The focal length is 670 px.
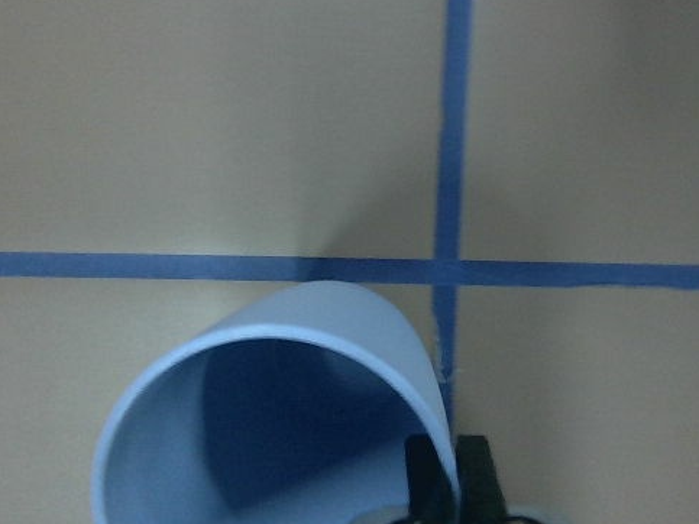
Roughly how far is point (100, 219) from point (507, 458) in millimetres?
188

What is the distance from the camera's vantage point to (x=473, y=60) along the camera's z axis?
0.248 meters

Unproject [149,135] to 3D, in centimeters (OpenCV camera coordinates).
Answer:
(-7.8, -5.0, 26.6)

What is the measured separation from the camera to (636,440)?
262mm

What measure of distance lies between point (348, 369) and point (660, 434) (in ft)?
0.417

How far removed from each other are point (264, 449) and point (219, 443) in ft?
0.065

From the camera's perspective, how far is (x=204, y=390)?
20.1 centimetres

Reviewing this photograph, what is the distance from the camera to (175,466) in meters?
0.179

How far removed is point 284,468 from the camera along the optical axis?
21.5 cm

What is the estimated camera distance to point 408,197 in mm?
257

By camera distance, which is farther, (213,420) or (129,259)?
(129,259)

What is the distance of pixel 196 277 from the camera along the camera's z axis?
0.272m

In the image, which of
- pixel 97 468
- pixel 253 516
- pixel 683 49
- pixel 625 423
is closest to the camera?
pixel 97 468

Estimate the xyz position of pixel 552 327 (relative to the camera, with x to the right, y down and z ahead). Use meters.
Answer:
(0.079, 0.026, 0.260)

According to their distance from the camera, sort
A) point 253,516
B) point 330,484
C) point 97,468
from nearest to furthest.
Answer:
1. point 97,468
2. point 253,516
3. point 330,484

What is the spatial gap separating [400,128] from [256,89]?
0.057 metres

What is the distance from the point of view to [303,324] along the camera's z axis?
0.152m

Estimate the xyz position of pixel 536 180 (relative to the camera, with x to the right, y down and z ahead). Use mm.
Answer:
(71, -31, 251)

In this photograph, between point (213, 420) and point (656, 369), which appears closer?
point (213, 420)

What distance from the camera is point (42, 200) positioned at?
0.274 metres

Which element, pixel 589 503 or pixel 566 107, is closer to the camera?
pixel 566 107

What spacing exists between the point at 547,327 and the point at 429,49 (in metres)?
0.117

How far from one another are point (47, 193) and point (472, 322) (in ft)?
0.577
